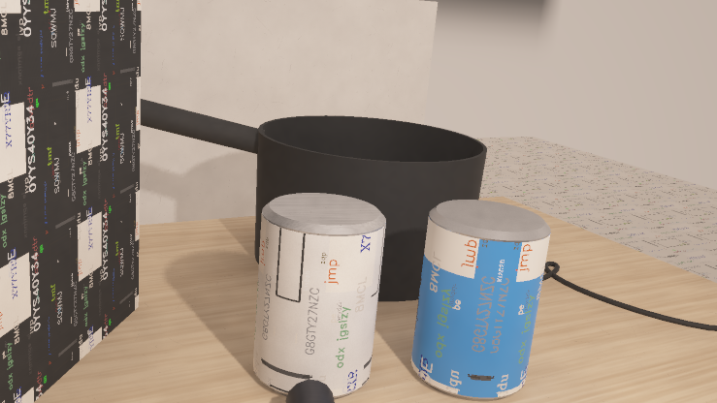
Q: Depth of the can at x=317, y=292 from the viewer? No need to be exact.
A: The range from the camera to the can at x=317, y=292 is 16 inches.
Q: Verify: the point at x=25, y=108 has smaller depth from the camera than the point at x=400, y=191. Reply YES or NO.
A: YES
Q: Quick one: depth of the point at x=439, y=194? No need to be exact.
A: The distance from the camera to the point at x=439, y=194 is 23 inches.
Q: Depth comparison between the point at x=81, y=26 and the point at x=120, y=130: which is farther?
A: As for the point at x=81, y=26 and the point at x=120, y=130, the farther away is the point at x=120, y=130.
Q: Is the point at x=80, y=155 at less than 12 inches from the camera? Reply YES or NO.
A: NO
